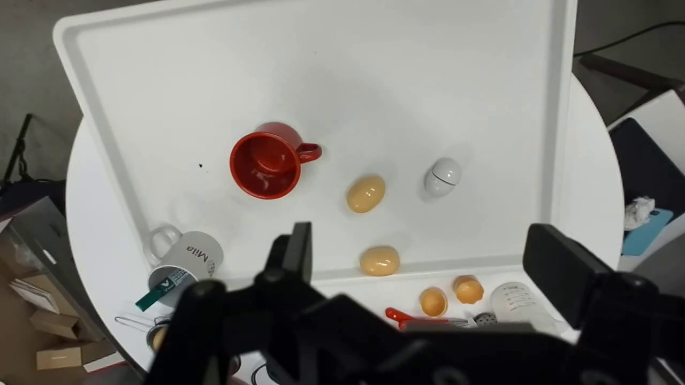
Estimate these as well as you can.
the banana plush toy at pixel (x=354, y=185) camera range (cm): Not found
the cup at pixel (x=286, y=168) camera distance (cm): 57
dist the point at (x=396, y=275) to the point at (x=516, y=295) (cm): 19
